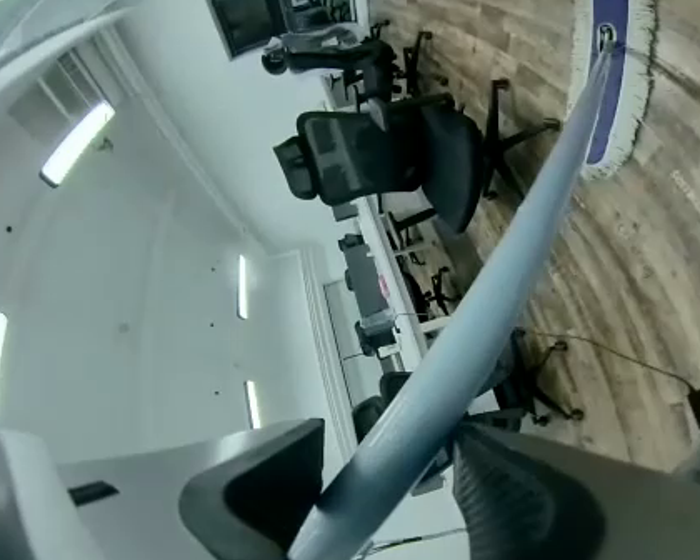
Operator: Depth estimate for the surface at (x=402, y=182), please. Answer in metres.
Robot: 1.431
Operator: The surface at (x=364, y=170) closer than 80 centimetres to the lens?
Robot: no
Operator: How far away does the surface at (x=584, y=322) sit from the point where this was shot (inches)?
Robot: 36.0
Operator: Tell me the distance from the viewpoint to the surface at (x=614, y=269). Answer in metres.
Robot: 0.700
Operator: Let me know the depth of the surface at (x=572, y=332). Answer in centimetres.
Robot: 100.6
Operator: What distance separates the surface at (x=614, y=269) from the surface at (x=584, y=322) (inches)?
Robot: 13.6
